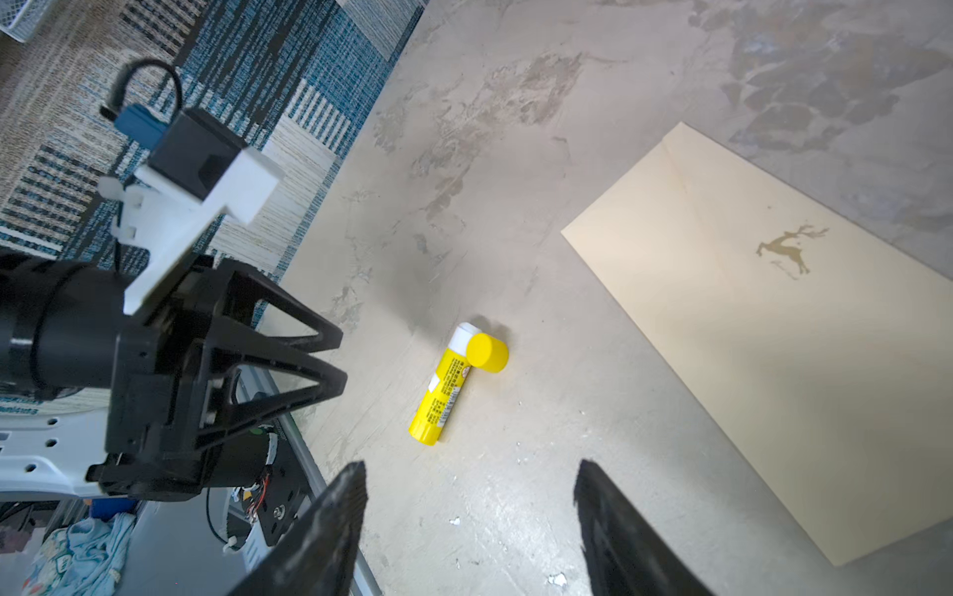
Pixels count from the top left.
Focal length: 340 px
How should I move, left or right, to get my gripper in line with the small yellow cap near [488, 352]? right
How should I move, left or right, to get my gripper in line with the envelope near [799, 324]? right
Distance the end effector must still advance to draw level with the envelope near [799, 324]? 8.2cm
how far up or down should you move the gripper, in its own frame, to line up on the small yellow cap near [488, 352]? 6.2cm down
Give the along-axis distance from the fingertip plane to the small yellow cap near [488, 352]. 14.3cm
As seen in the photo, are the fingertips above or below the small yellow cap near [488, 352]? below
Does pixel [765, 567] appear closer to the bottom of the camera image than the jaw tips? yes
